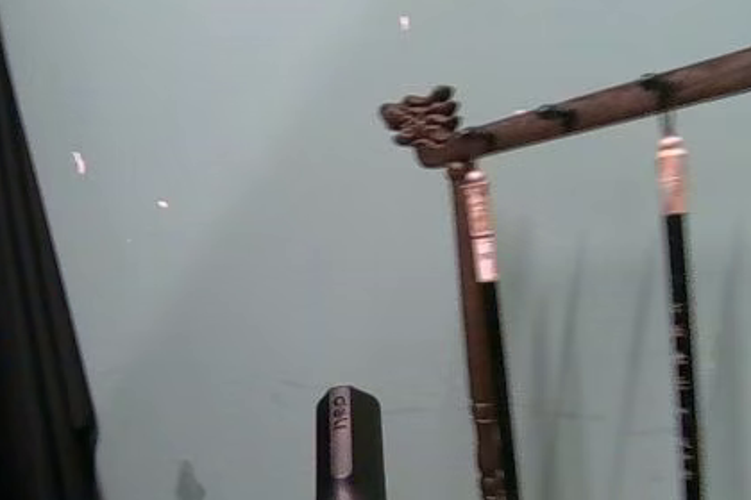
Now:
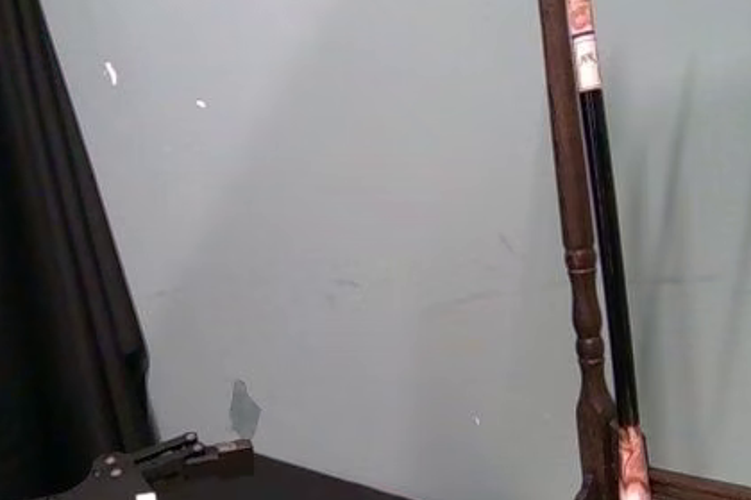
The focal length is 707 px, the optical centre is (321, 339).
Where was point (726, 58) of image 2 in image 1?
[611, 237]
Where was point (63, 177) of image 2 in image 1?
[25, 255]
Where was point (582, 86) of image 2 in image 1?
[481, 277]
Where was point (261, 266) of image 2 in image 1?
[212, 359]
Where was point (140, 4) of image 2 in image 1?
[110, 106]
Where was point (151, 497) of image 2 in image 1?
out of view
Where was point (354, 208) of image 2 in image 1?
[300, 317]
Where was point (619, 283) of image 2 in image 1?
[511, 438]
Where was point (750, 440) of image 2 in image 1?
out of view
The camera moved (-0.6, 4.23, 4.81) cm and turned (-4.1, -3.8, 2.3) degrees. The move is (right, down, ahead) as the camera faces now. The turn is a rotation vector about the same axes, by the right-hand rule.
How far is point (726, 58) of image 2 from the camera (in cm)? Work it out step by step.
Match in image 1: (611, 237)
Lens distortion: small
With the camera's turn undone = (611, 237) rotated by (4.1, 3.8, -2.3) degrees = (666, 168)
Parallax in y = 168 - 58 = 110 px
Pixels from centre = 168 - 339 = -171 px
Depth = (focal length * move down - pixels from centre * move ahead) / parallax = (707 * 4.23 - (-171) * 4.81) / 110 = (2990.61 - (-822.51)) / 110 = 3813.12 / 110 = 34.7 cm
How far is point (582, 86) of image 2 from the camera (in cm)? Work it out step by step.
Match in image 1: (481, 277)
Lens distortion: small
With the camera's turn undone = (481, 277) rotated by (4.1, 3.8, -2.3) degrees = (529, 217)
Parallax in y = 217 - 86 = 131 px
Pixels from centre = 217 - 339 = -122 px
Depth = (focal length * move down - pixels from centre * move ahead) / parallax = (707 * 4.23 - (-122) * 4.81) / 131 = (2990.61 - (-586.82)) / 131 = 3577.43 / 131 = 27.3 cm
